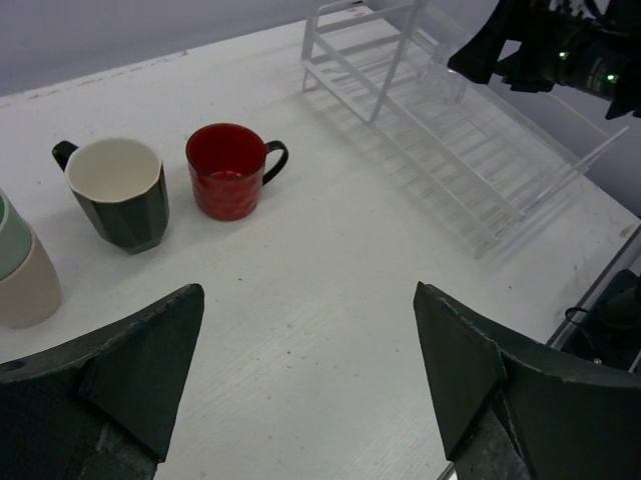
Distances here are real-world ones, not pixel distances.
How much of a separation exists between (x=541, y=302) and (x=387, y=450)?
298 mm

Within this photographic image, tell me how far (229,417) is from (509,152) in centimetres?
61.3

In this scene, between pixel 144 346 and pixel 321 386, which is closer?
pixel 144 346

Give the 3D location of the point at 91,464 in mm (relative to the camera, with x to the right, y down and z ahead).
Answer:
(-51, 48, 83)

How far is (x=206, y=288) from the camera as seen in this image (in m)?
0.44

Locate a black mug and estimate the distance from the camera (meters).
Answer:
(115, 191), 0.362 meters

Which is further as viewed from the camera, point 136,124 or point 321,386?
point 136,124

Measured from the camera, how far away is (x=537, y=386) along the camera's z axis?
0.07 meters

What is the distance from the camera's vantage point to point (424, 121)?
680 mm

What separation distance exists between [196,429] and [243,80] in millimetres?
521

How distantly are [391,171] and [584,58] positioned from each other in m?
0.27

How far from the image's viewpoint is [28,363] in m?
0.08

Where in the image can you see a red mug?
[228,170]

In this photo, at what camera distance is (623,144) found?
667 mm

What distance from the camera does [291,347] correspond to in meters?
0.42

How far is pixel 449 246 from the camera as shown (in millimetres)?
542

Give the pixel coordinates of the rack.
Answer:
[481,150]

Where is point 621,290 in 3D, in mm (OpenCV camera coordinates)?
(418, 67, 548)

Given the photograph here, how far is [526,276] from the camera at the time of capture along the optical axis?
0.54m

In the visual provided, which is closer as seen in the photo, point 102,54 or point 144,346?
point 144,346
